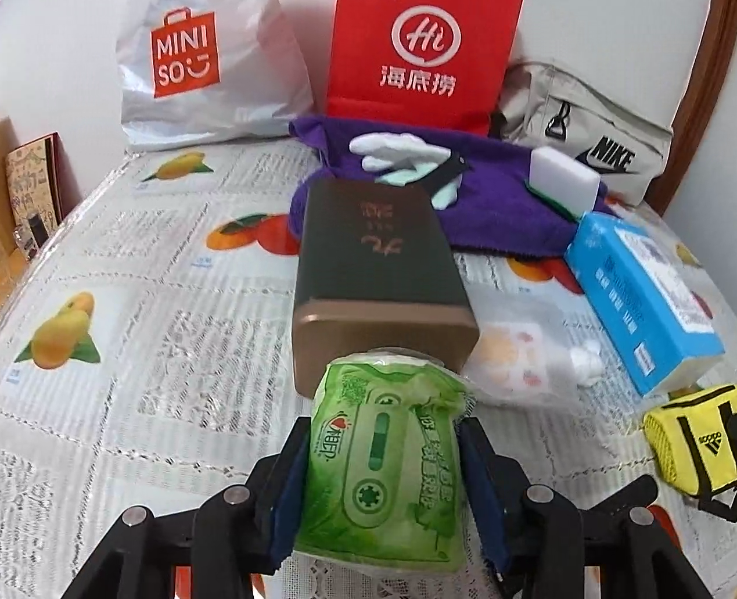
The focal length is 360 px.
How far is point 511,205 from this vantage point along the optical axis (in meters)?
0.352

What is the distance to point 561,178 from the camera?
0.330 metres

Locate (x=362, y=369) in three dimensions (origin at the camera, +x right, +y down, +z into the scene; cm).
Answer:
(-0.2, 2.2, 11.1)

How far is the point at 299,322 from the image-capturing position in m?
0.137

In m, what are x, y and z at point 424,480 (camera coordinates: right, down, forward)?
(0.015, 0.048, 0.086)

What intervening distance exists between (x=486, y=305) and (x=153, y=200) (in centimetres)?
31.5

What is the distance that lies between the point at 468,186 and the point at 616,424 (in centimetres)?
28.4

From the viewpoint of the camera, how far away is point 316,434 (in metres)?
0.099

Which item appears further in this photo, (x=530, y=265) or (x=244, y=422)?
(x=530, y=265)

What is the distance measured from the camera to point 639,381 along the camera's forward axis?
7.97 inches

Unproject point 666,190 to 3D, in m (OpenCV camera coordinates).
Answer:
(0.670, -0.273, 0.576)

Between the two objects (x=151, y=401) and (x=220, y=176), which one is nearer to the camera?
(x=151, y=401)

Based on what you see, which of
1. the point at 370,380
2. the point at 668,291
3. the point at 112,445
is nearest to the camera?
the point at 370,380

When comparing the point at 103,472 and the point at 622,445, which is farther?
the point at 622,445

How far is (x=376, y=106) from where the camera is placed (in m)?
0.424

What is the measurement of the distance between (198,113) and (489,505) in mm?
441

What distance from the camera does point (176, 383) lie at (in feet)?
0.553

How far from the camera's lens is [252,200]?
0.302m

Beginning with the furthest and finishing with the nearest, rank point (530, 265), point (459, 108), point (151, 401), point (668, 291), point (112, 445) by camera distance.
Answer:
point (459, 108) → point (530, 265) → point (668, 291) → point (151, 401) → point (112, 445)

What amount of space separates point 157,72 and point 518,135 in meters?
0.490

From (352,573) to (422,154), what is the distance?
338mm

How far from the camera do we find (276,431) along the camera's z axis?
15.9 centimetres

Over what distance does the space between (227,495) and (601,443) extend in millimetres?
207
